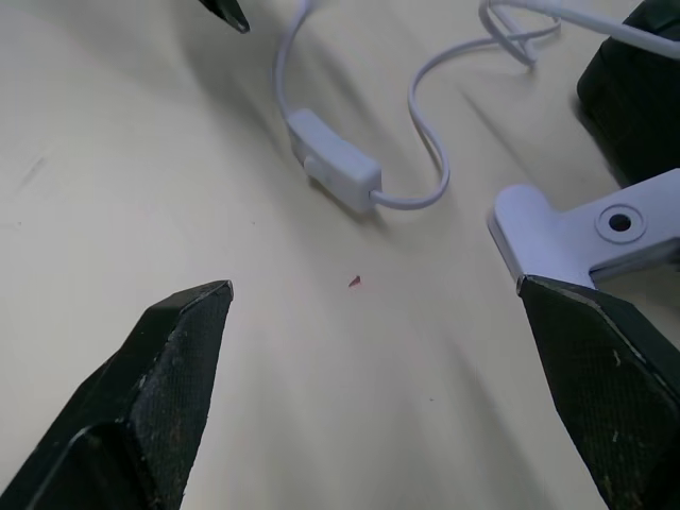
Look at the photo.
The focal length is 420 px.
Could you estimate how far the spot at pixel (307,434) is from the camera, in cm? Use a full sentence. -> The range from the camera to the spot at pixel (307,434) is 15 cm.
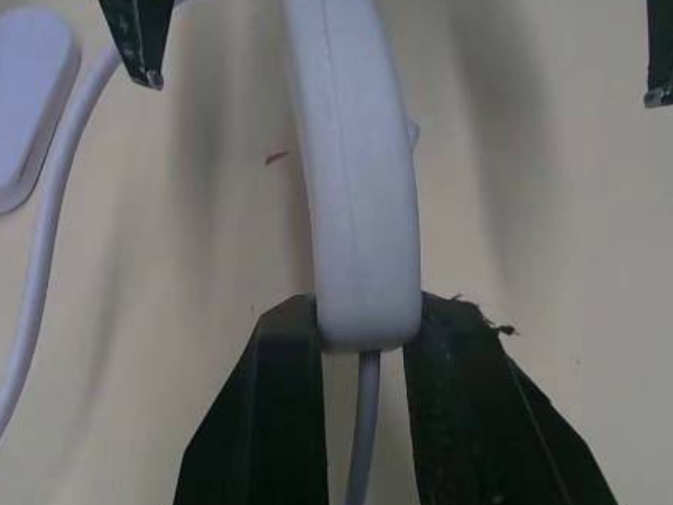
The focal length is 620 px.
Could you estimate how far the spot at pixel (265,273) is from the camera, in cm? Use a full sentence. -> The range from the camera to the spot at pixel (265,273) is 16 cm.
